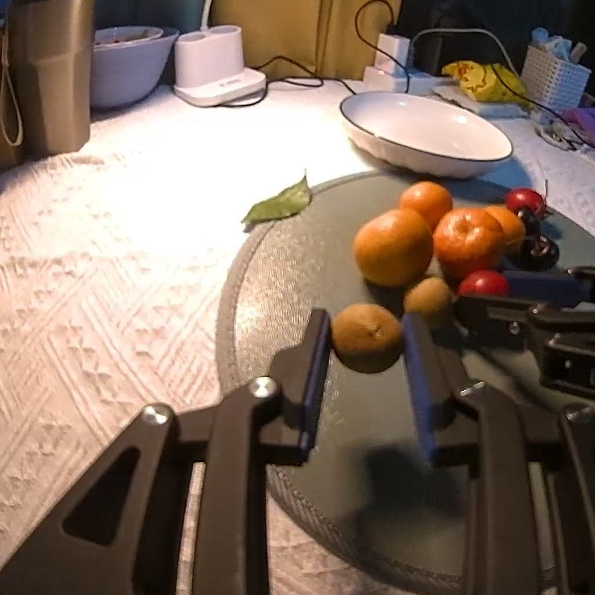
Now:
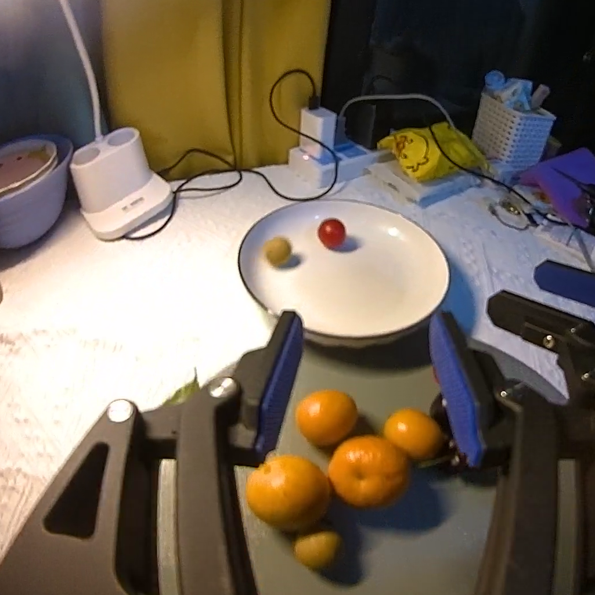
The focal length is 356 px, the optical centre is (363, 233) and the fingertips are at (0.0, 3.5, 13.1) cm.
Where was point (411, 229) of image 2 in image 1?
[477, 120]
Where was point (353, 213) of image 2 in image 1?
[428, 105]
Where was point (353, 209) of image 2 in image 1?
[428, 102]
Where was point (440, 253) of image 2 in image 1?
[503, 136]
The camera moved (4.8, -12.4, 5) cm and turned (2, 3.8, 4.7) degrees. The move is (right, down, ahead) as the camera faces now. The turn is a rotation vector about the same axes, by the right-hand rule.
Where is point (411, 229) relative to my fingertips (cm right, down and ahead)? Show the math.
In image 1: (477, 120)
Lens distortion: too large to triangulate
Depth by eye ~ 34.8 cm
Right of the camera = (x - centre x) * depth / focal length = (411 - 363) * 34.8 / 356 = 4.7 cm
Down from the camera = (y - centre y) * depth / focal length = (229 - 233) * 34.8 / 356 = -0.4 cm
From the fingertips = (right, down, depth) - fingertips = (4.7, -0.4, 34.8) - (0.0, 3.5, 13.1) = (4.7, -3.9, 21.7) cm
Would the fingertips close on that exact spot? no
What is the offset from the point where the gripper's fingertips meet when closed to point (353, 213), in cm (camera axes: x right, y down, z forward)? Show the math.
In image 1: (428, 105)
Lens distortion: too large to triangulate
Depth by eye ~ 36.3 cm
Right of the camera = (x - centre x) * depth / focal length = (353 - 363) * 36.3 / 356 = -1.0 cm
Down from the camera = (y - centre y) * depth / focal length = (213 - 233) * 36.3 / 356 = -2.0 cm
From the fingertips = (right, down, depth) - fingertips = (-1.0, -2.0, 36.3) - (0.0, 3.5, 13.1) = (-1.0, -5.5, 23.2) cm
Would the fingertips close on that exact spot? no
